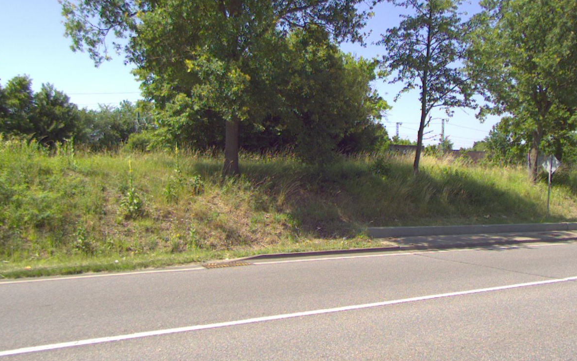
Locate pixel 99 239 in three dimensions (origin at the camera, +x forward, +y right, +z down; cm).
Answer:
(1160, -460, 137)

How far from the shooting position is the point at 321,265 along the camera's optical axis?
9.77 meters

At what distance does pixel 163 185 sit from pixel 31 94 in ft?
139

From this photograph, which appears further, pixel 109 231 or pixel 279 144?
pixel 279 144

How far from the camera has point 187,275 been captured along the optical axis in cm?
842

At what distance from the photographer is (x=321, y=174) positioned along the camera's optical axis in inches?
746

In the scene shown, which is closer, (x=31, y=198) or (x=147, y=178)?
(x=31, y=198)

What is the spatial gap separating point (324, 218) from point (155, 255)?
6845 mm

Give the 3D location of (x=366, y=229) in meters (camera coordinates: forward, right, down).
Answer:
(13.87, 2.25, 1.37)

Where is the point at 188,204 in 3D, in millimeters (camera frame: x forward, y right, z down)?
(13922, -2910, 677)

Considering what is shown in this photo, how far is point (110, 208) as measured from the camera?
43.0ft

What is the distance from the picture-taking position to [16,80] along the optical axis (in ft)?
158

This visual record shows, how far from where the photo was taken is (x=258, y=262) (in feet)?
31.9

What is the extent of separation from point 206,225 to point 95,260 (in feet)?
14.9

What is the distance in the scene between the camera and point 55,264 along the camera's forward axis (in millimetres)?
8673

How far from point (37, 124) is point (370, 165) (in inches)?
1584

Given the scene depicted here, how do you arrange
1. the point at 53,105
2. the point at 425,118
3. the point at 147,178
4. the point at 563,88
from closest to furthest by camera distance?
the point at 147,178 → the point at 425,118 → the point at 563,88 → the point at 53,105

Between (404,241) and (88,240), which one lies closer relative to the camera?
(88,240)

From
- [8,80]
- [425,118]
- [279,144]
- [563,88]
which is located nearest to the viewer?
[425,118]

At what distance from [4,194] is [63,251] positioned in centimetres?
229

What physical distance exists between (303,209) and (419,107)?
763 cm

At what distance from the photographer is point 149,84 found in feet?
89.8

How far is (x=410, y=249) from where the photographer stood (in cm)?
1257
